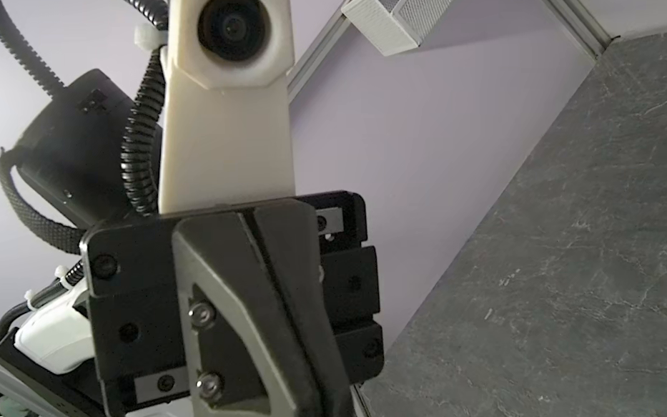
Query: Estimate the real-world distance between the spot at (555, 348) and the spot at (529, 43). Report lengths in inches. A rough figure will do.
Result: 21 inches.
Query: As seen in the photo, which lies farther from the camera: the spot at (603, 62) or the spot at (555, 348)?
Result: The spot at (603, 62).
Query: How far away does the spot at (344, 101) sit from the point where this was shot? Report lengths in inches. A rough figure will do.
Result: 32 inches.
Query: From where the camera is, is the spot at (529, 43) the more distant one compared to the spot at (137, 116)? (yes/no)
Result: Yes.
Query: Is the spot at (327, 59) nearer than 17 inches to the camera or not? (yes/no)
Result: No.
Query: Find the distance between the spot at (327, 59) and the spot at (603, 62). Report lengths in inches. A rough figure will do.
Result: 18 inches.
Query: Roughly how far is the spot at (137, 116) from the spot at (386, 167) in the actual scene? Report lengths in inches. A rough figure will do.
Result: 26 inches.
